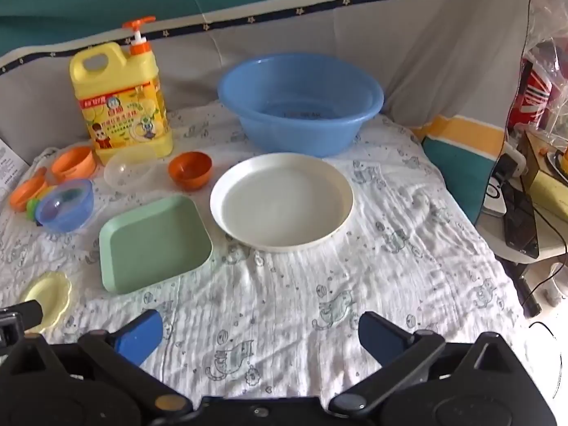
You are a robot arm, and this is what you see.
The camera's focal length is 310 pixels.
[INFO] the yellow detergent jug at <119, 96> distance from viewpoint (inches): 16
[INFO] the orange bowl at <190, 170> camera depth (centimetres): 46
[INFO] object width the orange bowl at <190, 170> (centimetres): 7
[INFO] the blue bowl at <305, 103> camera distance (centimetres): 58
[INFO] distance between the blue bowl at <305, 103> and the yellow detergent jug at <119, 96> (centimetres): 36
